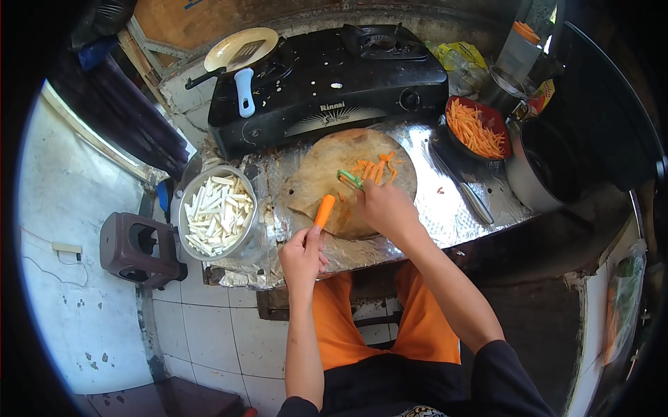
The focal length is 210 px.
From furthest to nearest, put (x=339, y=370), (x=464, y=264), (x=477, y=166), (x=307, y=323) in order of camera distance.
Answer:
1. (x=464, y=264)
2. (x=477, y=166)
3. (x=339, y=370)
4. (x=307, y=323)

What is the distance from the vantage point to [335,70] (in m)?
0.401

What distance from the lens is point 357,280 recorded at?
36.54 inches

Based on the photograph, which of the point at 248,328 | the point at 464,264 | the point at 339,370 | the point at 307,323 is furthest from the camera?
the point at 248,328

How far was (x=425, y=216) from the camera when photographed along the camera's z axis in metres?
0.407

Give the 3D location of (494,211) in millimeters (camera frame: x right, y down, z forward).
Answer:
(339, 3, 401)

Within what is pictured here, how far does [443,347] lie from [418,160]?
1.355ft

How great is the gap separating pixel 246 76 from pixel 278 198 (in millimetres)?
271

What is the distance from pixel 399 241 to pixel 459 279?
0.356 feet

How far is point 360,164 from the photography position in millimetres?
427

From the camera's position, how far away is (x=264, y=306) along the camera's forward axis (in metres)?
0.916

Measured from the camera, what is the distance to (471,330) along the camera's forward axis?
0.765 ft

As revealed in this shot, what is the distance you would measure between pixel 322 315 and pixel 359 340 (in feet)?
0.367

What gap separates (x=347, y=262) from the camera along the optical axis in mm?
394

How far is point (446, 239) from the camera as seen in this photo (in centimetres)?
38.9

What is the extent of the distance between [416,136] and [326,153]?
0.708 feet

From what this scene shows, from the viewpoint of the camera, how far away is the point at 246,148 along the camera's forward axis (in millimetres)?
434

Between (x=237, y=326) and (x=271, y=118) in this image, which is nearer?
(x=271, y=118)

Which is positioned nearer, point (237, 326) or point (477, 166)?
point (477, 166)

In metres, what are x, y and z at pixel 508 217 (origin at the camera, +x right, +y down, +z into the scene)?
(0.380, 0.018, 0.393)

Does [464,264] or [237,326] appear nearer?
[464,264]

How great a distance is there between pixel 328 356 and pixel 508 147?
0.622 metres

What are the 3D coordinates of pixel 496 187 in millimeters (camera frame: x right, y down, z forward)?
(361, -53, 417)
